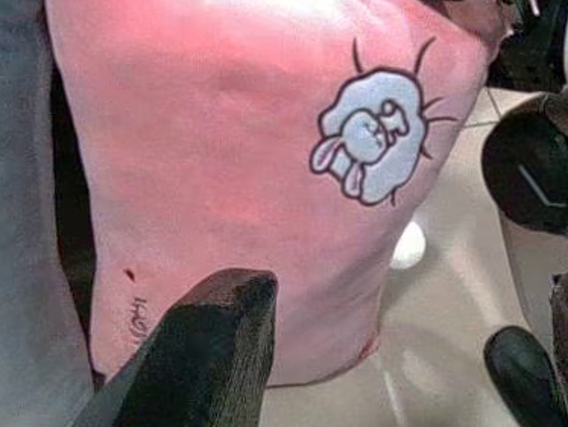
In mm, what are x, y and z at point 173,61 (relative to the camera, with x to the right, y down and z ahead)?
(-54, -76, 323)

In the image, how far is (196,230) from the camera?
388mm

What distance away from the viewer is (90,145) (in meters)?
0.375

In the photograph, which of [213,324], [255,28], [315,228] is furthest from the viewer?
[315,228]

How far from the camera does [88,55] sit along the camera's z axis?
332mm

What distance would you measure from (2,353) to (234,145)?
0.229m

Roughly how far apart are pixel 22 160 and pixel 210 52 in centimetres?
13.6

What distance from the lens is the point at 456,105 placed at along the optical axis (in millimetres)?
351

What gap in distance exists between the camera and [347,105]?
0.336 meters

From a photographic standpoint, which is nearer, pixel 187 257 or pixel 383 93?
pixel 383 93

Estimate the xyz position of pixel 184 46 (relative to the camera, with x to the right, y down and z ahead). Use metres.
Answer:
(-0.048, -0.083, 0.319)

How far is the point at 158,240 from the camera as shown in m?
0.404

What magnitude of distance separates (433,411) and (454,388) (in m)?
0.036

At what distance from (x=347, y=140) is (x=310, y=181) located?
0.033 m

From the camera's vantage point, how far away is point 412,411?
0.638 metres

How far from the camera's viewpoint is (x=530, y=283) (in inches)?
20.08

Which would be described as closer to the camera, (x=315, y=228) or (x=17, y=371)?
(x=315, y=228)

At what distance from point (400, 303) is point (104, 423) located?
64.6 cm

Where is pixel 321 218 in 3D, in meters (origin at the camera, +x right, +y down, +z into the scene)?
(0.023, 0.003, 0.378)

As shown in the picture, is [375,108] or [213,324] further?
[375,108]

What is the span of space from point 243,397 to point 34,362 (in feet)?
1.408

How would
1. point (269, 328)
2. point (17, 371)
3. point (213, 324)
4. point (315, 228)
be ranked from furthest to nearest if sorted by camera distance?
1. point (17, 371)
2. point (315, 228)
3. point (269, 328)
4. point (213, 324)

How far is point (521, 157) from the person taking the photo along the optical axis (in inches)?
15.66
